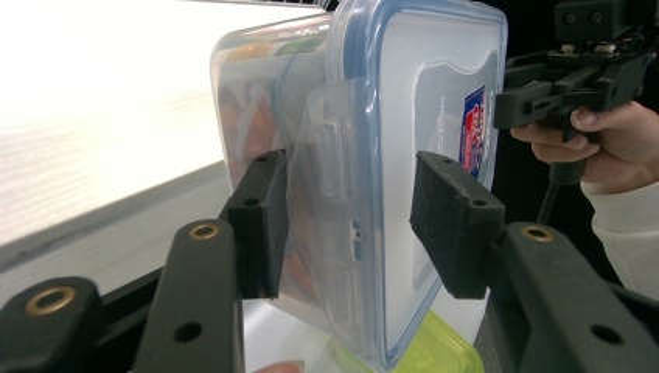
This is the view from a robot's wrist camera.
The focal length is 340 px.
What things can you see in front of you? I can see a clear plastic container with a blue-edged lid, something yellow-green below it, a pale surface, black gripper jaws, and a hand holding a black device.
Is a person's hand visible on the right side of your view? Yes, a person's hand is visible on the right, holding a black device.
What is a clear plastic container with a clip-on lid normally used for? It is normally used for storing food or other small items.
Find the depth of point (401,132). around 5.4 inches
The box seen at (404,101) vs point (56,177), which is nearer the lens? the box seen at (404,101)
